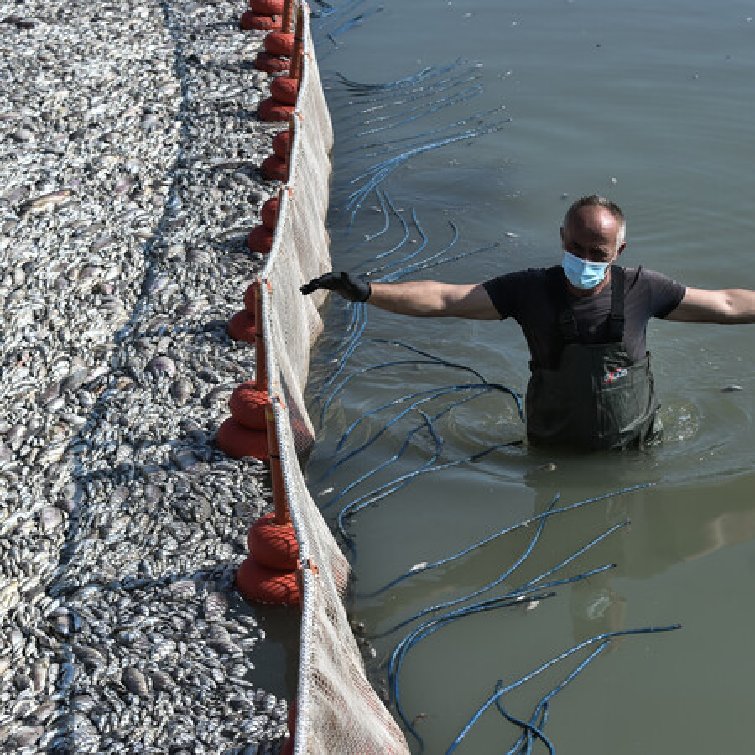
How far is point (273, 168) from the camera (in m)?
9.594
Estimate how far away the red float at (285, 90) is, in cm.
1054.7
